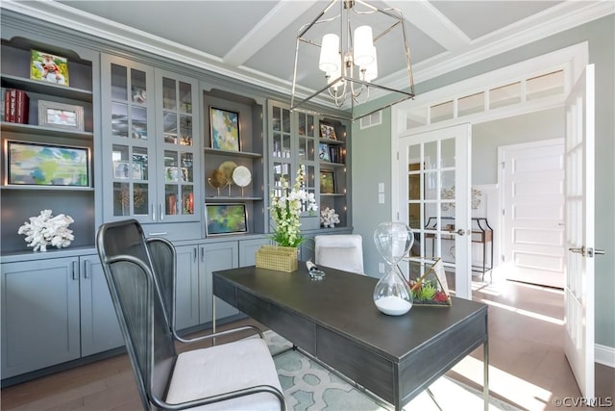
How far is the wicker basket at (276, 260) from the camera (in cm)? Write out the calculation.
Edge pixels: (255, 255), (297, 260)
Real size ≈ 30.4 cm
Apparent size = √((297 − 255)² + (260 − 255)²) = 42 px
Focal length ≈ 290 px
Depth = focal length × real size / apparent size = 290 × 30.4 / 42 = 209.9 cm
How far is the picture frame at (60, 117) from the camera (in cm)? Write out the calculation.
Edge pixels: (37, 111), (84, 119)
Real size ≈ 37.7 cm
Apparent size = √((84 − 37)² + (119 − 111)²) = 48 px
Depth = focal length × real size / apparent size = 290 × 37.7 / 48 = 227.8 cm
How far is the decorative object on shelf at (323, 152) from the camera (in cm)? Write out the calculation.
Edge pixels: (323, 143), (325, 161)
Real size ≈ 26.3 cm
Apparent size = √((325 − 323)² + (161 − 143)²) = 18 px
Depth = focal length × real size / apparent size = 290 × 26.3 / 18 = 423.7 cm
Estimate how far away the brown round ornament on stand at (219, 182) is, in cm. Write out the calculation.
Edge pixels: (216, 169), (218, 196)
Real size ≈ 30.3 cm
Apparent size = √((218 − 216)² + (196 − 169)²) = 27 px
Depth = focal length × real size / apparent size = 290 × 30.3 / 27 = 325.4 cm
